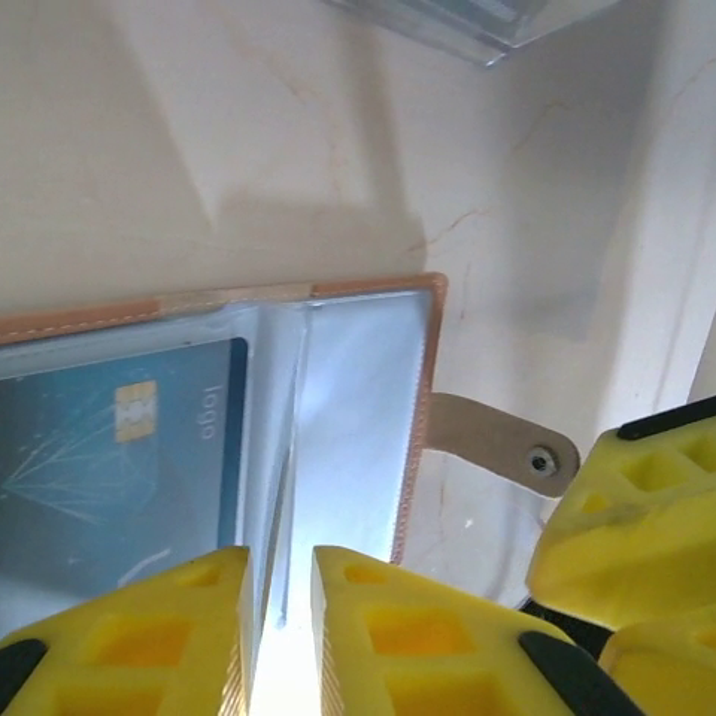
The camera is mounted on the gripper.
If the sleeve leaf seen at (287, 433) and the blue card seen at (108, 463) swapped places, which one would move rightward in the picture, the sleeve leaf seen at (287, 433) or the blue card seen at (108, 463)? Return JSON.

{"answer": "the blue card"}

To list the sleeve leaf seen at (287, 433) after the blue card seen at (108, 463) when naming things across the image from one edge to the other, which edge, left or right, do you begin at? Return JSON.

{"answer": "left"}

